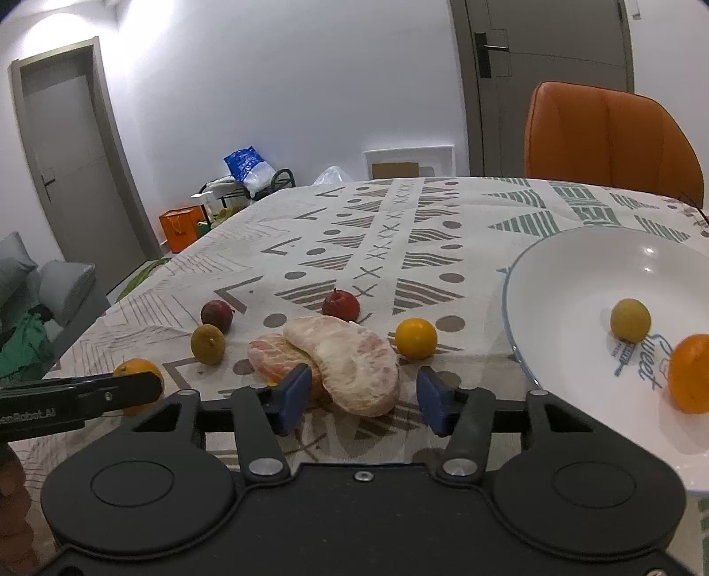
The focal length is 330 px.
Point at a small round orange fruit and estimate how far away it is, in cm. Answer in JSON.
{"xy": [136, 364], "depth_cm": 17.3}
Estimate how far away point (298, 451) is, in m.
0.152
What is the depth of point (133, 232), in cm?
230.9
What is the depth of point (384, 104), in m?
1.496
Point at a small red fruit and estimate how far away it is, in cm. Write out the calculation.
Location: (340, 305)
Edge pixels: (324, 300), (359, 310)
Span in the image = √((359 − 324)² + (310 − 300)²) = 36 px
Physical span ≈ 2.5 cm
Distance = focal length × physical span ÷ span in the image = 330 × 2.5 ÷ 36 = 22.9 cm
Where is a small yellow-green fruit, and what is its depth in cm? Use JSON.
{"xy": [631, 321], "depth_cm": 14.9}
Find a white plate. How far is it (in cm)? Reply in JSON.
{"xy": [565, 285], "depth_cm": 18.9}
